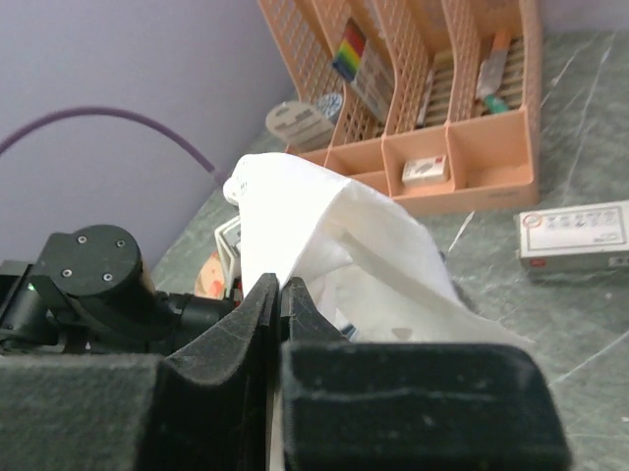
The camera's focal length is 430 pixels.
1. From the viewpoint of this shot, is the spot at pixel (153,266) under 0.4 m away? Answer yes or no.
no
2. What's the distance between the spot at pixel (250,140) and the spot at pixel (587,184)?
0.619 m
3. Check whether the spot at pixel (250,140) lies at a greater depth than the spot at pixel (140,121). Answer yes or no.
yes
4. So how far away from us is the spot at pixel (587,184) in this picture?
0.468 m
